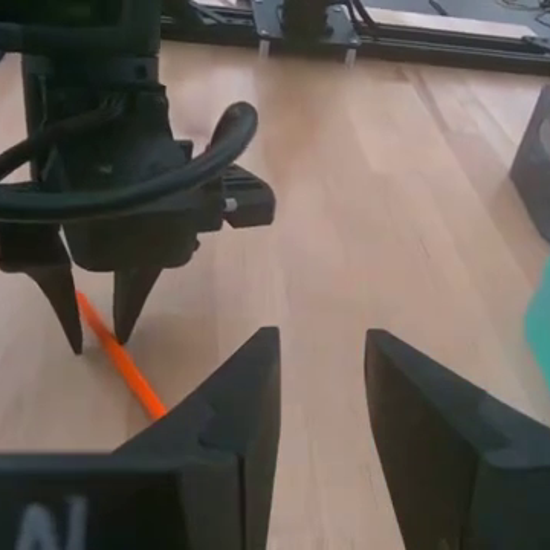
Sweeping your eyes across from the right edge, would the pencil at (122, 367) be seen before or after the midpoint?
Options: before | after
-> after
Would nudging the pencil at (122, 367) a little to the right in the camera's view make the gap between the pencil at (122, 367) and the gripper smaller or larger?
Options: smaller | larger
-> smaller
